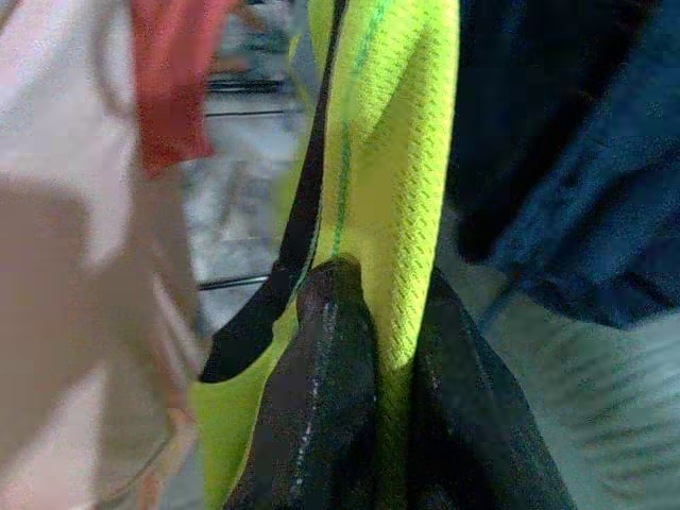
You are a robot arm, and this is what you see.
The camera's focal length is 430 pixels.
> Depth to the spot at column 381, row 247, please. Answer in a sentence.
From the viewpoint of this photo, the spot at column 381, row 247 is 7.0 cm away.
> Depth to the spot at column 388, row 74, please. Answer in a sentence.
From the viewpoint of this photo, the spot at column 388, row 74 is 6.5 cm away.
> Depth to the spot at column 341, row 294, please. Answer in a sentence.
From the viewpoint of this photo, the spot at column 341, row 294 is 6.9 cm away.
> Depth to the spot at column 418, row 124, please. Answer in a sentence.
From the viewpoint of this photo, the spot at column 418, row 124 is 6.2 cm away.
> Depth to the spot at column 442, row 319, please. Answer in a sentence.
From the viewpoint of this photo, the spot at column 442, row 319 is 6.5 cm away.
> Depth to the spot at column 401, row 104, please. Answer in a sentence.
From the viewpoint of this photo, the spot at column 401, row 104 is 6.4 cm away.
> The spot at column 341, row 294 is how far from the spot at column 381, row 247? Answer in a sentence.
The distance of the spot at column 381, row 247 from the spot at column 341, row 294 is about 1.0 cm.
